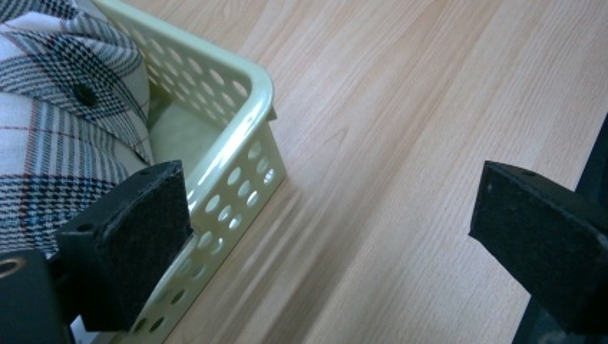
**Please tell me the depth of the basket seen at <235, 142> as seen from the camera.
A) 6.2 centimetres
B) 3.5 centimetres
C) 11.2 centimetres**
C

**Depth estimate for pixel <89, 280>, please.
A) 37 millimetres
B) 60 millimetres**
B

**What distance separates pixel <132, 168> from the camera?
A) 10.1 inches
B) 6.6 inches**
B

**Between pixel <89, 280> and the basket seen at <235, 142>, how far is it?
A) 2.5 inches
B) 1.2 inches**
A

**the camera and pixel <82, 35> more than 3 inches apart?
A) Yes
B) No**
A

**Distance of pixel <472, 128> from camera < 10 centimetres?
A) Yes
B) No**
B

